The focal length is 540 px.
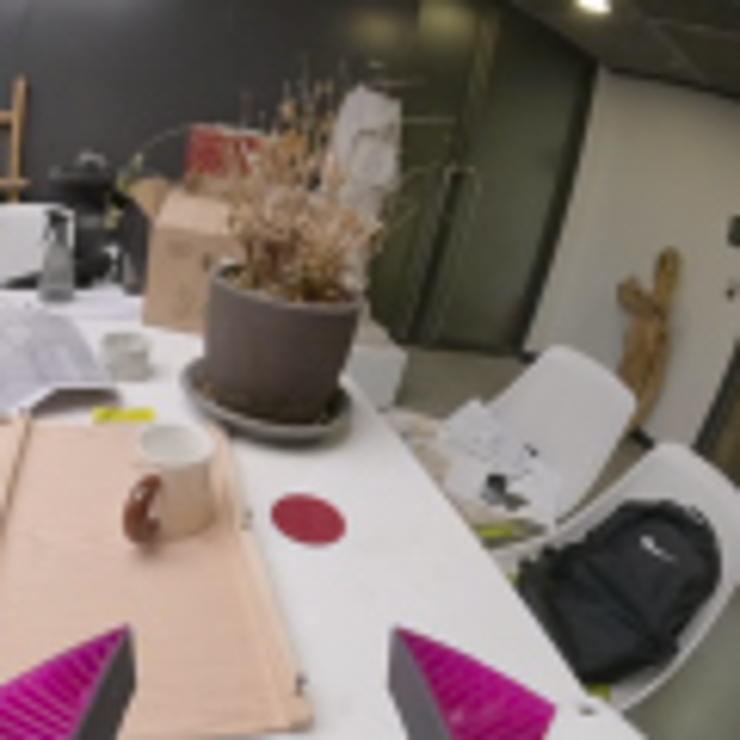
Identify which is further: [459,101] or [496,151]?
[496,151]

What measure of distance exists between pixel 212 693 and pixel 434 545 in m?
0.350

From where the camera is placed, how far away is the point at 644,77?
3.249m

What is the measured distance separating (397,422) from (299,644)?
113.6cm

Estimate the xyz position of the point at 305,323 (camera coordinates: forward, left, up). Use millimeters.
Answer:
(707, 83, 62)

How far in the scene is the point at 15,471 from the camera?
516 millimetres

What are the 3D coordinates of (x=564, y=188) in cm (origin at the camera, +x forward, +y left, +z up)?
(387.8, -156.8, 144.0)

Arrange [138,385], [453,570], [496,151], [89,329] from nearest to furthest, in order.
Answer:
[453,570] < [138,385] < [89,329] < [496,151]

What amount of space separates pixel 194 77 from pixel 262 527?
248.2 cm

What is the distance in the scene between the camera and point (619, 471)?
3.049 metres

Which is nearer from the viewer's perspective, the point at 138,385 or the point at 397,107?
the point at 138,385

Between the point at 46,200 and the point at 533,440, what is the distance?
2.387 meters

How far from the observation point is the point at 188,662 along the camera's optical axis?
386mm

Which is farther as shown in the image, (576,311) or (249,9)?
(576,311)

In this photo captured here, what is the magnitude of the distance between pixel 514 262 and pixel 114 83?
2969 mm

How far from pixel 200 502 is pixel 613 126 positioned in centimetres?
429.5

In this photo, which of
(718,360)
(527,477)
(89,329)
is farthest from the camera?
(718,360)

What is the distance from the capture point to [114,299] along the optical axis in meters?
1.140

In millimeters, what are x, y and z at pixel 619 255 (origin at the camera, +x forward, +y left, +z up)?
(3689, -1909, 891)

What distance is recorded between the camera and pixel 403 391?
3.103m

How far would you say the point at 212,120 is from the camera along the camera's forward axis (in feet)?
7.987

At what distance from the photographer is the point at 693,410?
3.157m

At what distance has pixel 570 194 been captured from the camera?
154.61 inches
